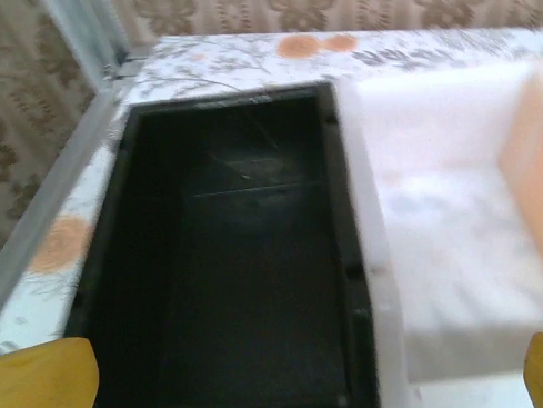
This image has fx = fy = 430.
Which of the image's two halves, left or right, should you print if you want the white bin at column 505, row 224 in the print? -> Right
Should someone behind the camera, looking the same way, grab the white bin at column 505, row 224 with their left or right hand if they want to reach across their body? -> Left
